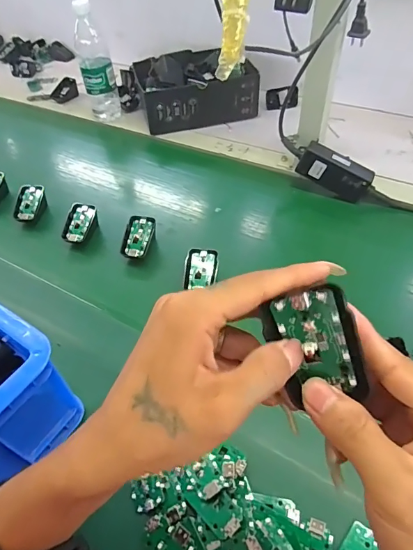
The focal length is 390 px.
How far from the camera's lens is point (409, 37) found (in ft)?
2.644

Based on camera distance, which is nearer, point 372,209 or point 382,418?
point 382,418

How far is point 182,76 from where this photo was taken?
0.845 m

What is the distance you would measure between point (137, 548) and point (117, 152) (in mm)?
777

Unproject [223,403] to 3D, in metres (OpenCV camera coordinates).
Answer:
(0.007, 0.059, 0.182)

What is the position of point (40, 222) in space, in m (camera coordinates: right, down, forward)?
(-0.296, -0.094, 0.689)

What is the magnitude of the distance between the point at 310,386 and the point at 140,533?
0.273m

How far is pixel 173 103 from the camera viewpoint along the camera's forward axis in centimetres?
79.1

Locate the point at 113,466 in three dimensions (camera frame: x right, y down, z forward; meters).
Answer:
(-0.045, 0.092, 0.189)

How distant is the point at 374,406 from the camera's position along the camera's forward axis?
0.778 ft

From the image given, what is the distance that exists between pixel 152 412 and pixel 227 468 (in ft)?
0.788

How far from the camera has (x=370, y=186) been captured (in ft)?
2.112

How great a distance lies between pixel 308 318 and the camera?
208 mm

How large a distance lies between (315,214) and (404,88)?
0.383 meters

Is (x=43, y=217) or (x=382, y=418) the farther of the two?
(x=43, y=217)

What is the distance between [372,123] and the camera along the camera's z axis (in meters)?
0.820

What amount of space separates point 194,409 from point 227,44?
8.28 inches

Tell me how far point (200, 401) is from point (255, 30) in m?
0.933

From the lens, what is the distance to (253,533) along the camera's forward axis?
13.66 inches

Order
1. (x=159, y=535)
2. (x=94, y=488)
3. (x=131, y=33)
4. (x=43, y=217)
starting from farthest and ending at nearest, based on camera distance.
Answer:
(x=131, y=33) > (x=43, y=217) > (x=159, y=535) > (x=94, y=488)

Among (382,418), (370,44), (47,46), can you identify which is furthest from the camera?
(47,46)

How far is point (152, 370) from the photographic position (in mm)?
188
